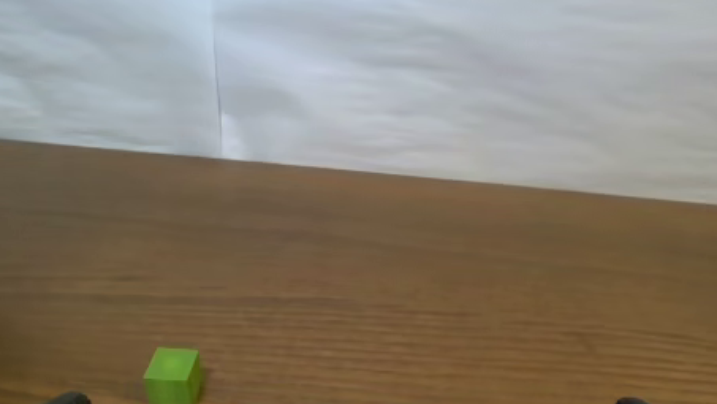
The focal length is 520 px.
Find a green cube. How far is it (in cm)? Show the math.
Pixel: (173, 377)
Edge pixels: (144, 378), (201, 378)
Span in pixels = 201 - 144 = 57 px
Real span ≈ 3.3 cm
Depth = focal length · real span / span in pixels = 520 · 3.3 / 57 = 30.1 cm
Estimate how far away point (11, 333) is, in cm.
36.8
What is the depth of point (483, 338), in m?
0.387
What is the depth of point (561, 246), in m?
0.511
